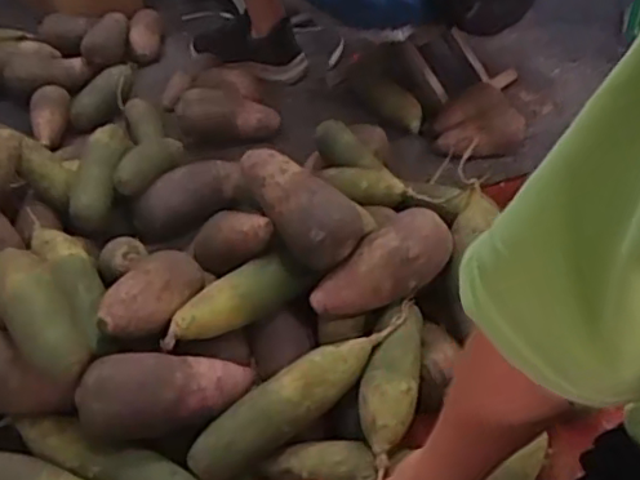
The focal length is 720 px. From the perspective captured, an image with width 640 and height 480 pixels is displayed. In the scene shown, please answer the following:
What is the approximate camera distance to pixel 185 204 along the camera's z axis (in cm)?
102.1

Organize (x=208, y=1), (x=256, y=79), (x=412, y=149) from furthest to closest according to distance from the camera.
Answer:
(x=208, y=1)
(x=256, y=79)
(x=412, y=149)

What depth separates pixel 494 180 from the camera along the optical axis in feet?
3.600

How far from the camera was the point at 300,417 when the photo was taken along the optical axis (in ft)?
2.313

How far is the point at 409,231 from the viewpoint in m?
0.765

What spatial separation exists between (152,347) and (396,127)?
0.613m

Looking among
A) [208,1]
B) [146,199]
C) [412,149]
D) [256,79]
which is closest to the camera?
[146,199]

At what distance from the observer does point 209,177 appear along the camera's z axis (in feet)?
3.401

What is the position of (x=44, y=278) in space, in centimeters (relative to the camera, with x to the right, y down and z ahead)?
(-27.8, 3.8, 72.6)

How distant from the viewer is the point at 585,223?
256 mm

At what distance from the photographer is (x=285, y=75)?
1.333 metres

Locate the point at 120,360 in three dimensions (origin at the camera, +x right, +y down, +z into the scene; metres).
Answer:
(-0.186, 0.113, 0.672)

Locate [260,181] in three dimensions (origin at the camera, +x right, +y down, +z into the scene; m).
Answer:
(-0.065, -0.064, 0.785)

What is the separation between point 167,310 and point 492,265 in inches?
18.87

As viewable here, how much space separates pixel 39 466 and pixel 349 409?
30.8 cm

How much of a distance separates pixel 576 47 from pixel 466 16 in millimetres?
519

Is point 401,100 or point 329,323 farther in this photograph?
point 401,100

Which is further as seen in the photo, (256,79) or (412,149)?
(256,79)

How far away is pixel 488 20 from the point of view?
41.19 inches

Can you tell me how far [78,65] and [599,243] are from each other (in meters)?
1.255

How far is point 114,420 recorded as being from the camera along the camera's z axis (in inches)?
25.64

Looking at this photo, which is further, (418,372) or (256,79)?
(256,79)

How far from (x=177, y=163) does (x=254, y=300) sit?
1.299 ft
